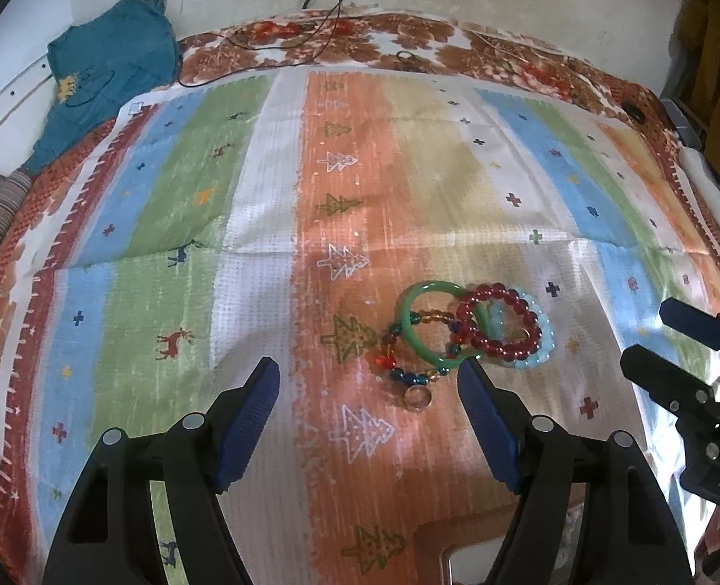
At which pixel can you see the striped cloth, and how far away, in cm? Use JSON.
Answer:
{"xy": [273, 216], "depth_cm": 26.8}

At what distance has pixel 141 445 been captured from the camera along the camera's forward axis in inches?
2.53

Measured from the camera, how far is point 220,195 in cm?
27.9

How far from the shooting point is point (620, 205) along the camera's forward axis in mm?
326

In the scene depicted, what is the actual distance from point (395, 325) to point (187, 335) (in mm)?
161

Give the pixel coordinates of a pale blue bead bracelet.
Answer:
(544, 350)

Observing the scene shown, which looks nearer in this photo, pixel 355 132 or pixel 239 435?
pixel 239 435

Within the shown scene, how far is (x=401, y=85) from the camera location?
430 millimetres

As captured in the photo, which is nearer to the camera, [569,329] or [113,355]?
[113,355]

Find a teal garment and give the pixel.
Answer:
[114, 67]

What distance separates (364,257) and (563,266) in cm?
19.7

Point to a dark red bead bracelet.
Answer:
[504, 291]

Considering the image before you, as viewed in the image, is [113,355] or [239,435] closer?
[239,435]

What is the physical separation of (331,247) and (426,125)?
243mm

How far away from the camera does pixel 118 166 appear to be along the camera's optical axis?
0.32m

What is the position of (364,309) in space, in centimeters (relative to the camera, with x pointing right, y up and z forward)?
(0.4, -1.3, 23.1)

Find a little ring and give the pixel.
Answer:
(417, 399)

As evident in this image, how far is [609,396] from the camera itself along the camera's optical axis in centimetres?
19.0

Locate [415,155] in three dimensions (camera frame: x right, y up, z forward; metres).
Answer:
(0.064, 0.157, 0.324)

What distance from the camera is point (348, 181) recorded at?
29.7cm

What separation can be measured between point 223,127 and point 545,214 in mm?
424

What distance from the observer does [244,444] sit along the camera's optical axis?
8.1 cm

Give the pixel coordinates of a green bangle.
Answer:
[404, 326]
